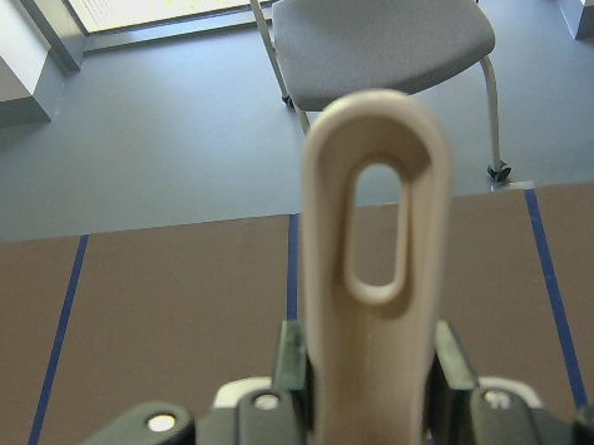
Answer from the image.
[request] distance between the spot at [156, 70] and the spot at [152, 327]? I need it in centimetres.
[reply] Going straight from the spot at [156, 70] to the spot at [152, 327] covers 159.0 centimeters.
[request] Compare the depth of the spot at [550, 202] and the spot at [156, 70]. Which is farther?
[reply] Of the spot at [550, 202] and the spot at [156, 70], the one with the larger depth is the spot at [156, 70].
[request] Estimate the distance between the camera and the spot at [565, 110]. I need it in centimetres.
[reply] From the viewpoint of this photo, the spot at [565, 110] is 151.7 centimeters away.
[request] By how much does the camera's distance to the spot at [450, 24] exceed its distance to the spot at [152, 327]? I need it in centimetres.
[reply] From the viewpoint, the spot at [450, 24] is farther than the spot at [152, 327] by approximately 56.6 centimeters.
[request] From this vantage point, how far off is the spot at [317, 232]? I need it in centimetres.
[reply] From the lens, the spot at [317, 232] is about 13.1 centimeters away.
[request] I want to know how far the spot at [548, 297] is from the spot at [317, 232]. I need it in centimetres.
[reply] A straight line from the spot at [548, 297] to the spot at [317, 232] would be 41.4 centimeters long.
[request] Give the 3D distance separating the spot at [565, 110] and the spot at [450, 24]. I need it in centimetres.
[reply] The 3D distance between the spot at [565, 110] and the spot at [450, 24] comes to 58.2 centimeters.
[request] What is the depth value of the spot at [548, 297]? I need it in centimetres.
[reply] The spot at [548, 297] appears at a camera distance of 48.4 centimeters.
